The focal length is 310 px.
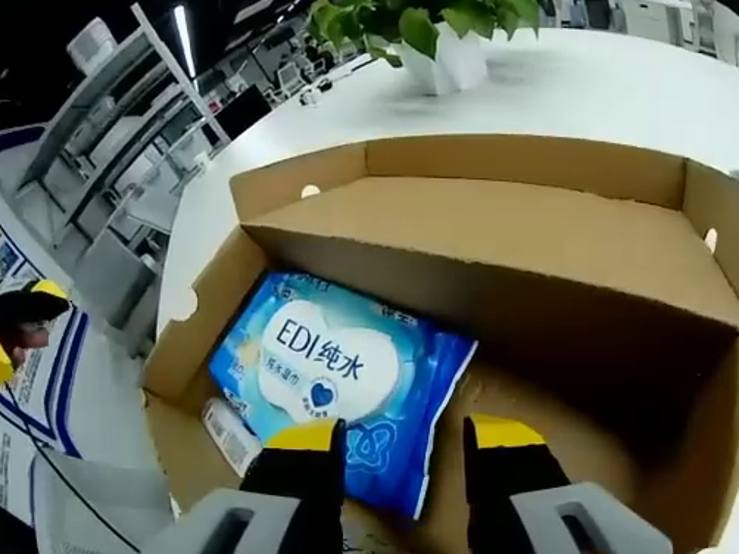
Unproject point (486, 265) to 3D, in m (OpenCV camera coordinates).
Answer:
(0.039, -0.004, 0.099)

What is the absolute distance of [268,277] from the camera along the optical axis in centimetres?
24.1

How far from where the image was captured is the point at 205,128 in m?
1.92

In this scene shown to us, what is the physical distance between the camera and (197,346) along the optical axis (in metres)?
0.21

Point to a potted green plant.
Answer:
(432, 2)

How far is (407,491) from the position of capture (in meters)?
0.12

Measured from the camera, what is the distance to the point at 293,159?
0.833 feet

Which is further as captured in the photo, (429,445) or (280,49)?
(280,49)

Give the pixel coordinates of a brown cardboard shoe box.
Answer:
[520,252]

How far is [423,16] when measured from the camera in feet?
0.91

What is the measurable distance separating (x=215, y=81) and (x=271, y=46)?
123.6cm

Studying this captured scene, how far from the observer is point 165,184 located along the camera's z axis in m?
1.79

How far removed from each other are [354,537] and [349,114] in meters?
0.68

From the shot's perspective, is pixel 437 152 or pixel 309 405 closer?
pixel 309 405

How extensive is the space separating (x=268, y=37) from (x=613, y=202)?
6528mm

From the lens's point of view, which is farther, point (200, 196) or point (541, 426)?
point (200, 196)

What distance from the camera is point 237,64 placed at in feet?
14.81

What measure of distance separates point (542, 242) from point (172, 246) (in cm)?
81.9

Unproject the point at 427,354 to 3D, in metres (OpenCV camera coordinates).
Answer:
(0.029, 0.039, 0.152)
